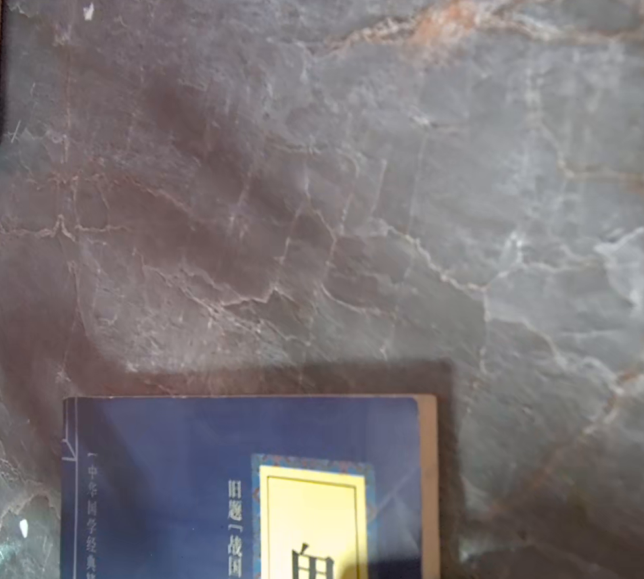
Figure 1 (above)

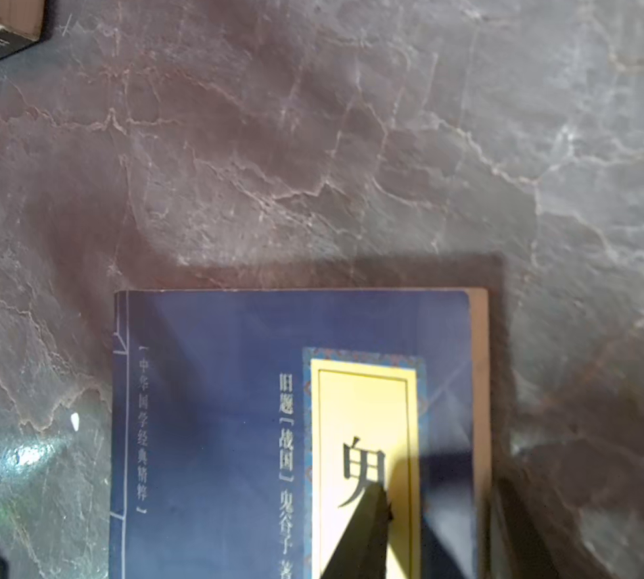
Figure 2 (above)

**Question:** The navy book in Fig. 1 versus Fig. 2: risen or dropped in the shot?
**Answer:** Dropped.

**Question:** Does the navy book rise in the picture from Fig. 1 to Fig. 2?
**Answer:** Yes.

